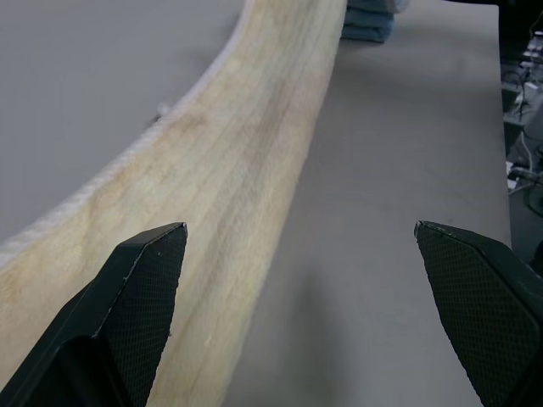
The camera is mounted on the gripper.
pixel (500, 170) camera range	22 centimeters
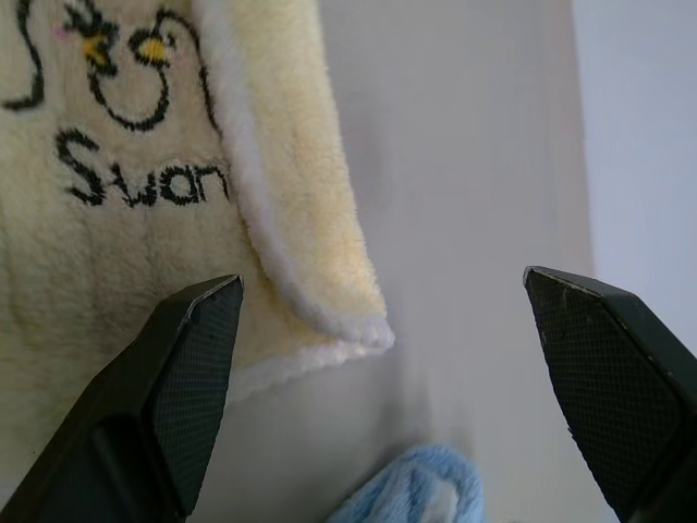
pixel (562, 279) camera range	9 centimeters
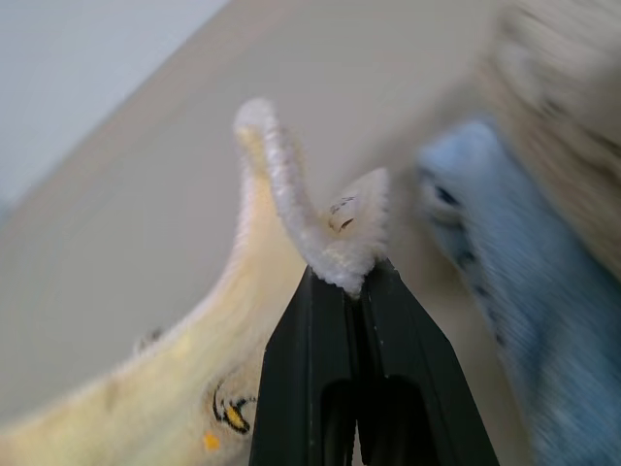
pixel (544, 303) camera range	11 centimeters
